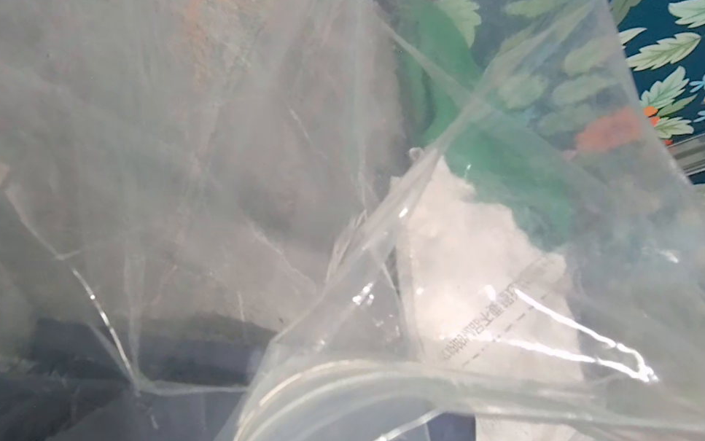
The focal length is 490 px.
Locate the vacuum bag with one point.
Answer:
(542, 325)

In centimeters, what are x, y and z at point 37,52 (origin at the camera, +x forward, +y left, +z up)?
(17.1, 12.4, 6.3)

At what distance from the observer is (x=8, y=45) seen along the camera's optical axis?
0.532 ft

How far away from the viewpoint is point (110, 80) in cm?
19.5

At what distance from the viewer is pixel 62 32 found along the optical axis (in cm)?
18.3

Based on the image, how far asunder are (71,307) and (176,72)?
0.407 feet

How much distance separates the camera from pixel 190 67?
0.784 ft

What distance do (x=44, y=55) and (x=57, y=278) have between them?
0.086 metres

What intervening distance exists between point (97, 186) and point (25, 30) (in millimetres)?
64

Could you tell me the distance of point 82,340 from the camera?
153 mm

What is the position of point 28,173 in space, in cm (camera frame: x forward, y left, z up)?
(15.4, 11.6, 1.6)

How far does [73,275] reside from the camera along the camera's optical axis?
157 millimetres

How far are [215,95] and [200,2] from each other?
5.6cm

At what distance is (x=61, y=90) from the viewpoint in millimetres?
175

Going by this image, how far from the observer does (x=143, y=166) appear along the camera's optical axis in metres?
0.196
